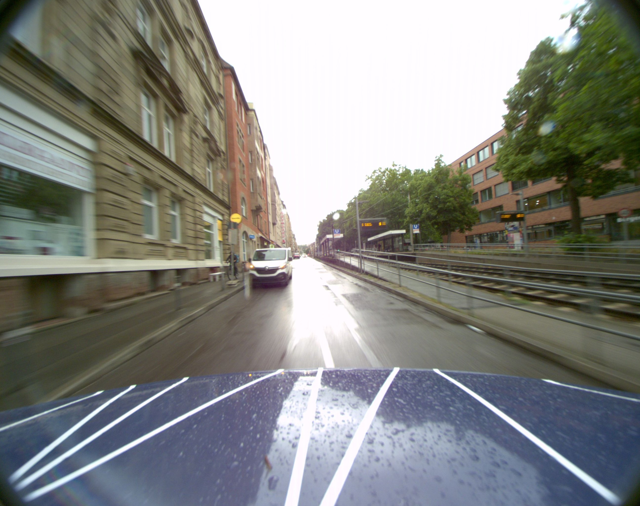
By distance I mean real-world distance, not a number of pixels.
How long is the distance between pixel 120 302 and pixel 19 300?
201 centimetres

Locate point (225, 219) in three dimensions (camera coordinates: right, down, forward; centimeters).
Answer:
(-667, -253, 1571)

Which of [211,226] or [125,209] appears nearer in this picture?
[125,209]

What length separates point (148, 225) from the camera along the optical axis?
28.1 feet

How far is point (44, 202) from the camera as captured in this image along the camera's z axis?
6030 millimetres

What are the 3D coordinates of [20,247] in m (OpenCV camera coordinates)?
(-6.38, -0.17, 4.77)

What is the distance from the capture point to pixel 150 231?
8629 mm

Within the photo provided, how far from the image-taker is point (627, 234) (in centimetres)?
2218

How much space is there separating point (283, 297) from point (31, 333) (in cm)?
613

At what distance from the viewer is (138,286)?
715 cm

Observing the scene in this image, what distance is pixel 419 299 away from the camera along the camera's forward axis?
7058mm

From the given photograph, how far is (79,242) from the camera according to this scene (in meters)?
5.80

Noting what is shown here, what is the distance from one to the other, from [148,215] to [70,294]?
4.22m

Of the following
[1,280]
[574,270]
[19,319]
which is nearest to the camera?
[1,280]

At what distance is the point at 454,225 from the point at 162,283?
32.3m

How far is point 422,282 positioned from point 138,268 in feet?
35.0

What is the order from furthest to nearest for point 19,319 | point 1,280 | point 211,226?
point 211,226 → point 19,319 → point 1,280

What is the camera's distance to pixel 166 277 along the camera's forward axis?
343 inches

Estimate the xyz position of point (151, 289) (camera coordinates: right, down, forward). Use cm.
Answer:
(-639, 129, 849)

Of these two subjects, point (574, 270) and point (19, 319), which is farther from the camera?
point (574, 270)

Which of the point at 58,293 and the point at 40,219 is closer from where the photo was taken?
the point at 58,293

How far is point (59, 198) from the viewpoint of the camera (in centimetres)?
607

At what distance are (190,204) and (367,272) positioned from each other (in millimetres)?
10146
